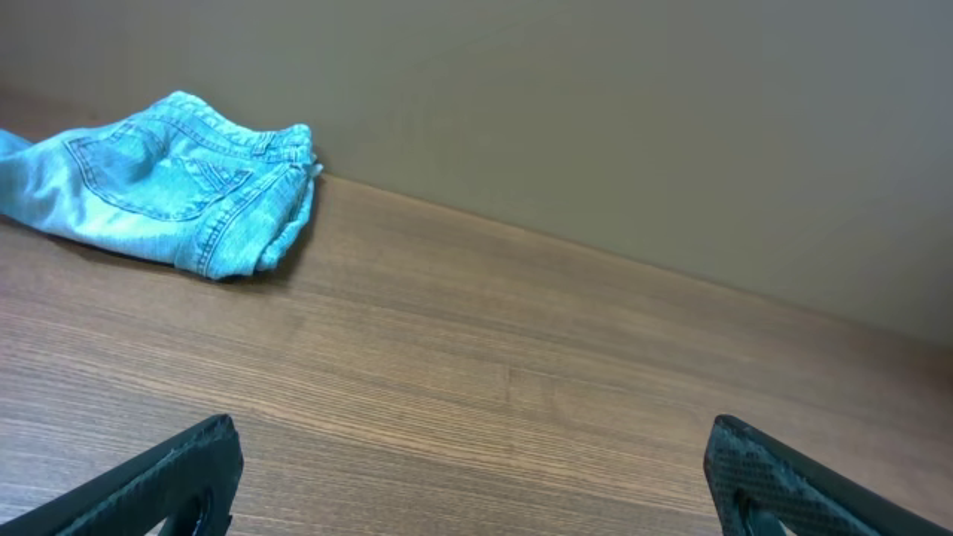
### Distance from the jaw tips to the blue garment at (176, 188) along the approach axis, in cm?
Roughly 34.1 cm

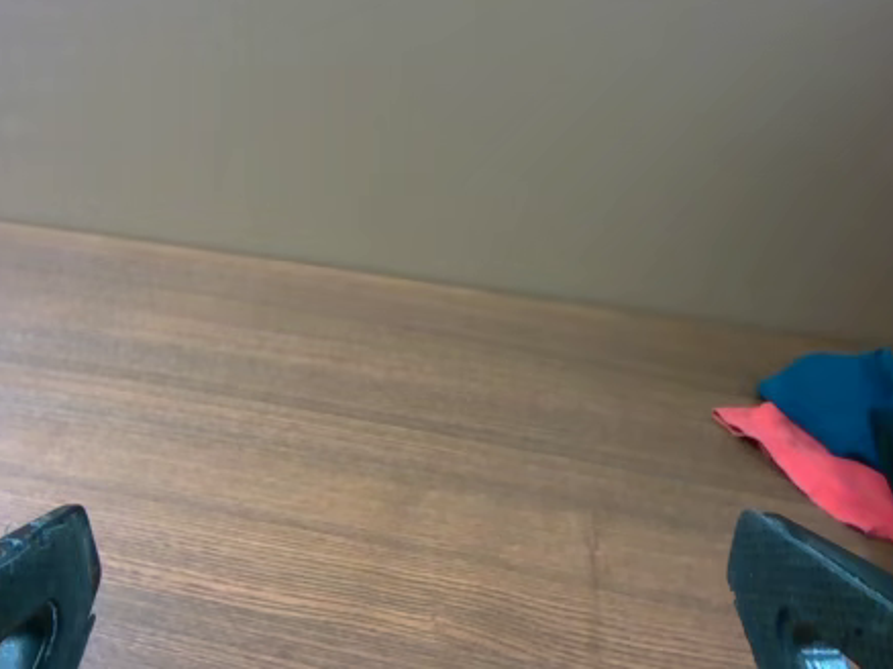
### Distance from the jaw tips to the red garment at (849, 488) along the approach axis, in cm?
Roughly 24.3 cm

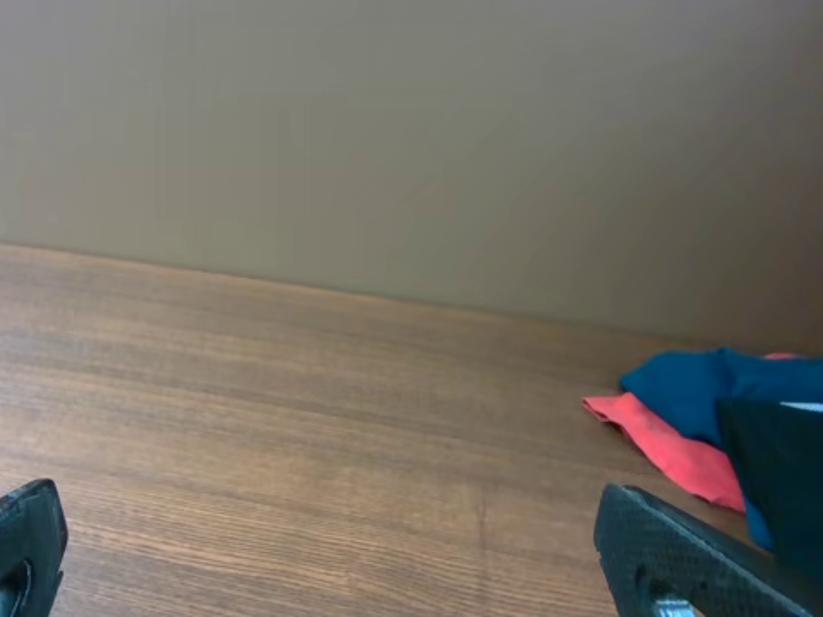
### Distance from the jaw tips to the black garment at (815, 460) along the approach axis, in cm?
Roughly 20.6 cm

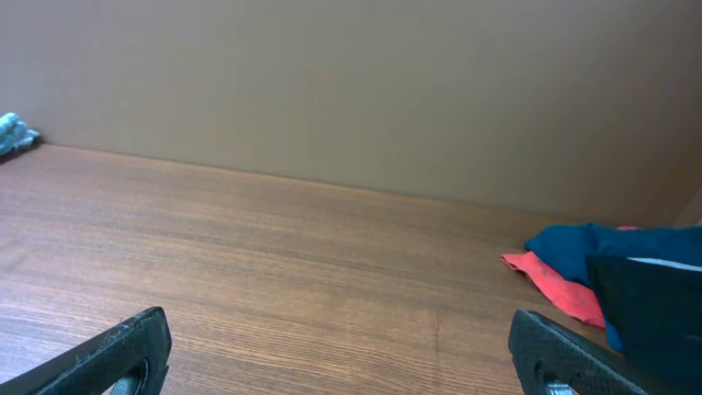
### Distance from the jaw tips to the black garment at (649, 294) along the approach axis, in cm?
Roughly 20.6 cm

